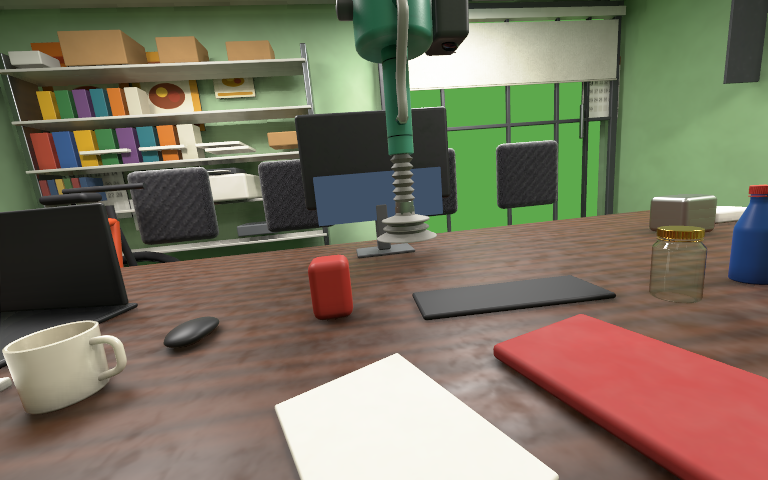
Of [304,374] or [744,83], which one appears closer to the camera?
[304,374]

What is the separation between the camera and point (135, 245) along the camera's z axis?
2953 mm

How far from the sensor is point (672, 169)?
286.2 cm

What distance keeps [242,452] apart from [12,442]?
0.29 m

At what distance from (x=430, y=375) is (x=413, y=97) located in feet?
10.58

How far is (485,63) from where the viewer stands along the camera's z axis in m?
2.99

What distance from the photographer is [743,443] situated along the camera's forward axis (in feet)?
0.79

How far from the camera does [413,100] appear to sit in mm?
3144

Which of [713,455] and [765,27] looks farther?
[765,27]

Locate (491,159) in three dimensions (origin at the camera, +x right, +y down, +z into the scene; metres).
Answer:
(1.209, -0.906, 3.357)

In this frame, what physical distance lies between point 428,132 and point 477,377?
3.063 ft

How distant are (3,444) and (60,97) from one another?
333.7 cm

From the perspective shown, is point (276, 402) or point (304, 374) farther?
point (304, 374)

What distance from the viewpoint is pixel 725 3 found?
235.6 centimetres

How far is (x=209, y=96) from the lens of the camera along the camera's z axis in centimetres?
282.9

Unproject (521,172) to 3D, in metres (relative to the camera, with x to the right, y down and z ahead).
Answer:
(1.017, -0.499, 2.207)

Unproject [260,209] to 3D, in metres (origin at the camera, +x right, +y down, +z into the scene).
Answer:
(-1.263, -0.312, 3.053)

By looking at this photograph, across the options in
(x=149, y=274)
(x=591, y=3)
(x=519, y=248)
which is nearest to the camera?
(x=519, y=248)

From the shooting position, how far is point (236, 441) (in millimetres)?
316

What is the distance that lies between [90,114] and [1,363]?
2.93 meters

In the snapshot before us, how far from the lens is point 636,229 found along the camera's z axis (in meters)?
1.18

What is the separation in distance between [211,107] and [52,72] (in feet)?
3.57

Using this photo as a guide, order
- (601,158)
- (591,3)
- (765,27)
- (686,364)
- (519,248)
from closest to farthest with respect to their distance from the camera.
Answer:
(686,364)
(519,248)
(765,27)
(591,3)
(601,158)
